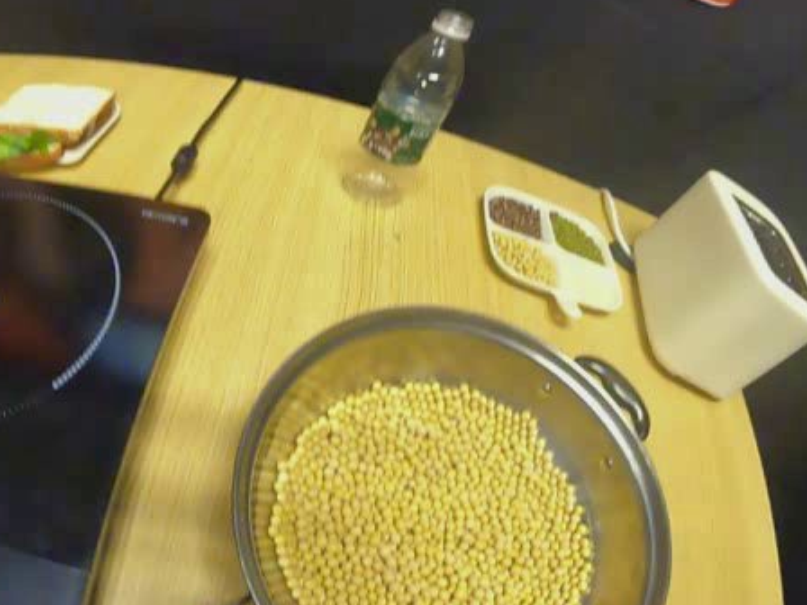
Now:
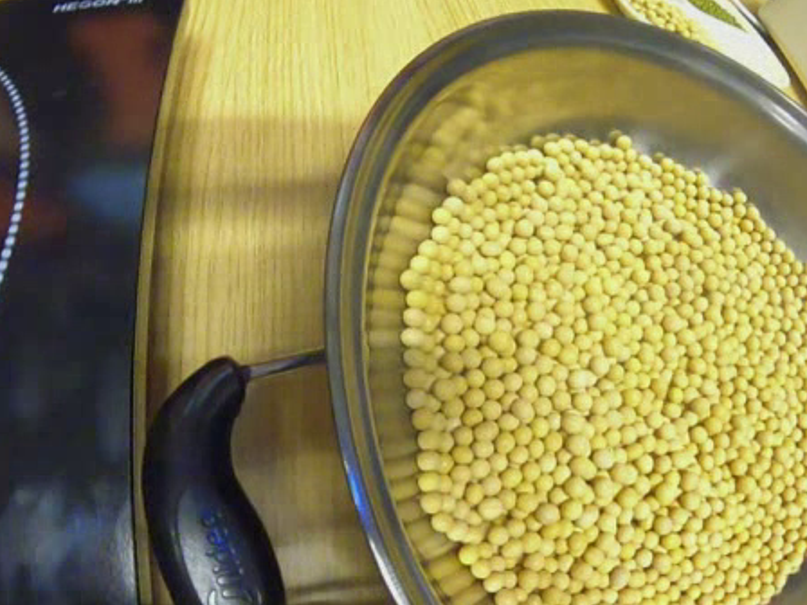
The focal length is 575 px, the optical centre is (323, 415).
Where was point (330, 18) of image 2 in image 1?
[272, 256]
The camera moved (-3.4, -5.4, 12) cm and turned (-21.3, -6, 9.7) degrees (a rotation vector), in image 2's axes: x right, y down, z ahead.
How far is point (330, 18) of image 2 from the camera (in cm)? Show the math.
Same point in image 1: (272, 256)
Lens distortion: too large to triangulate
Estimated depth ≈ 20.0 cm
